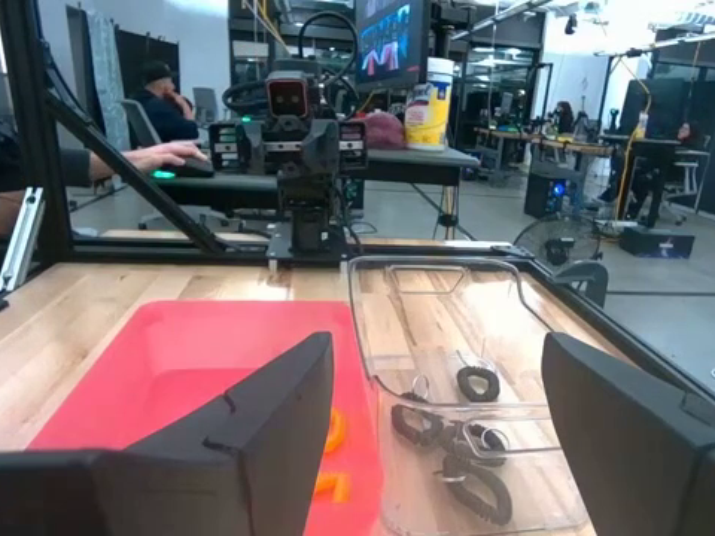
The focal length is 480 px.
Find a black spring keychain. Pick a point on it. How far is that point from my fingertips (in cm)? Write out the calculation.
Where the fingertips would meet: pixel (442, 352), depth ≈ 10.9 cm
Black spring keychain: pixel (458, 469), depth ≈ 35.8 cm
Forward = object depth - fingertip depth = 35.8 - 10.9 = 24.9 cm
Right of the fingertips ≈ 3.6 cm
Down from the fingertips ≈ 13.0 cm
Total distance = sqrt(forward^2 + right^2 + down^2) = sqrt(24.9^2 + 3.6^2 + 13.0^2) = 28.3 cm
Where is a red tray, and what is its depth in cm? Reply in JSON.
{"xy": [186, 349], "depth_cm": 44.3}
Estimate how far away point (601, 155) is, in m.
4.11
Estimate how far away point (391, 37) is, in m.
1.12
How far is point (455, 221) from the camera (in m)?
1.46
